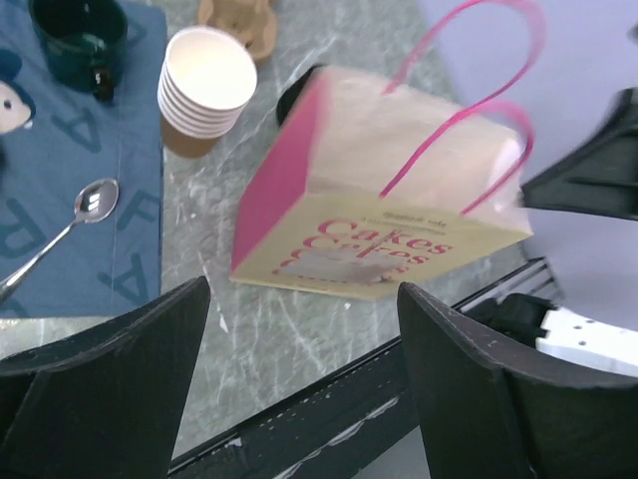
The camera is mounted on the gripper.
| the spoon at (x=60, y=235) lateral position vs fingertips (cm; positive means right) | -27.5 |
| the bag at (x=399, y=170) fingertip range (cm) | 17.0 |
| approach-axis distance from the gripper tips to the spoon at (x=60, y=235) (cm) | 18.7 |
